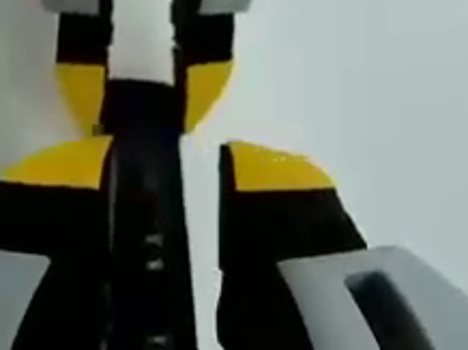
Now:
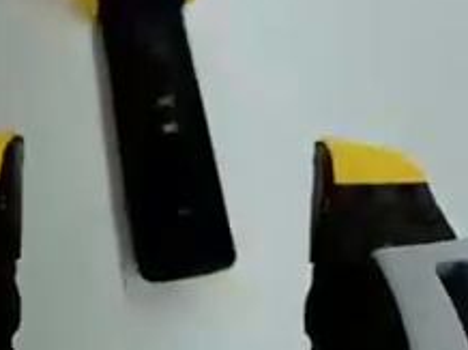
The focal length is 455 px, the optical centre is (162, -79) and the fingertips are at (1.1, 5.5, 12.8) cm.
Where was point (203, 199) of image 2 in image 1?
[176, 327]
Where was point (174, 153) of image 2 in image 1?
[156, 288]
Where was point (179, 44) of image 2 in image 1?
[172, 175]
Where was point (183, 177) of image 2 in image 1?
[159, 308]
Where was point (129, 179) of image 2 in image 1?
[114, 303]
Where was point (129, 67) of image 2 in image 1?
[121, 201]
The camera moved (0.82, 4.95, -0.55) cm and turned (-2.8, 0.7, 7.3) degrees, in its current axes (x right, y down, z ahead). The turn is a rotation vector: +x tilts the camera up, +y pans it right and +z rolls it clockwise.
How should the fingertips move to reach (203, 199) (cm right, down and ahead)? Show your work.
In image 1: (176, 327)
Lens distortion: too large to triangulate
Estimated depth: about 14.7 cm
Right of the camera: about 1.5 cm
Down from the camera: about 10.4 cm
Offset = (right, down, depth) - fingertips = (1.5, 10.4, 14.7) - (1.1, 5.5, 12.8) = (0.4, 4.9, 1.9) cm
Between the fingers? no
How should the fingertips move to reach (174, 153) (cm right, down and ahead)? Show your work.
In image 1: (156, 288)
Lens distortion: too large to triangulate
Estimated depth: about 16.0 cm
Right of the camera: about 0.5 cm
Down from the camera: about 9.0 cm
Offset = (right, down, depth) - fingertips = (0.5, 9.0, 16.0) - (1.1, 5.5, 12.8) = (-0.6, 3.5, 3.2) cm
Between the fingers? no
